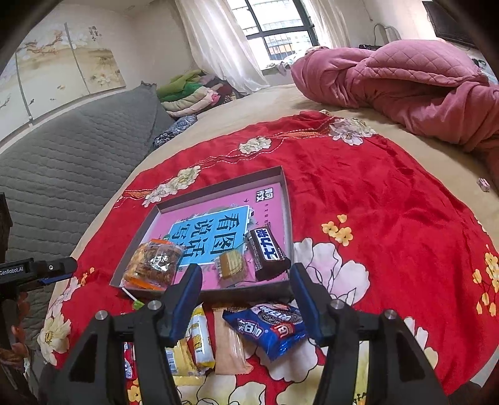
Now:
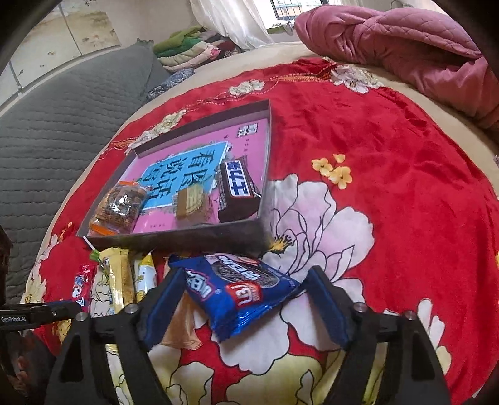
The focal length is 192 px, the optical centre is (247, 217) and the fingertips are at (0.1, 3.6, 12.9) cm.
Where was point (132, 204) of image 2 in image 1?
[171, 262]
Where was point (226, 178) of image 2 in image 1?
[258, 245]
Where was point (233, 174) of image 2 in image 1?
[263, 241]
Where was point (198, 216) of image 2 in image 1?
[239, 276]
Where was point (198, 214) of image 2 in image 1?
[239, 274]
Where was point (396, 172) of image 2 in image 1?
[387, 224]
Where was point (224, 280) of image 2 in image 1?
[269, 324]
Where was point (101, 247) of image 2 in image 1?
[141, 297]
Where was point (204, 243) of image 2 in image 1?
[247, 296]
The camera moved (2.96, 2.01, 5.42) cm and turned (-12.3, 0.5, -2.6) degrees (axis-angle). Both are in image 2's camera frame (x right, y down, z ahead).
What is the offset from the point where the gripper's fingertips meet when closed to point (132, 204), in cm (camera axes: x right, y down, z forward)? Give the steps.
Match in image 1: (171, 262)
Lens distortion: too large to triangulate
Estimated depth ~ 21.1 cm
Right of the camera ~ -14.5 cm
Down from the camera ~ -1.7 cm
From the fingertips = (right, down, depth) - fingertips = (-14.5, -1.7, 21.1) - (0.1, 3.6, 12.9) = (-14.6, -5.3, 8.2) cm
Would the fingertips close on that exact spot? no
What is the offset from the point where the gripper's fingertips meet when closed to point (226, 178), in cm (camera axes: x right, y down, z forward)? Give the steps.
Match in image 1: (258, 245)
Lens distortion: small
With the camera's turn undone = (258, 245) rotated by (12.3, -0.5, 2.6) degrees = (256, 204)
Shift in x = 256 - 226 = 30 px
Pixels from centre = 256 - 247 = 9 px
Depth = (focal length * move right - pixels from centre * move ahead) / shift = (192 * 2.96 - 9 * 5.42) / 30 = (568.32 - 48.78) / 30 = 519.54 / 30 = 17.3 cm
Right of the camera = (x - centre x) * depth / focal length = (226 - 247) * 17.3 / 192 = -1.9 cm
Down from the camera = (y - centre y) * depth / focal length = (178 - 217) * 17.3 / 192 = -3.5 cm
From the fingertips = (right, down, depth) - fingertips = (-1.9, -3.5, 17.3) - (0.1, 3.6, 12.9) = (-2.0, -7.1, 4.4) cm
Would the fingertips close on that exact spot? no
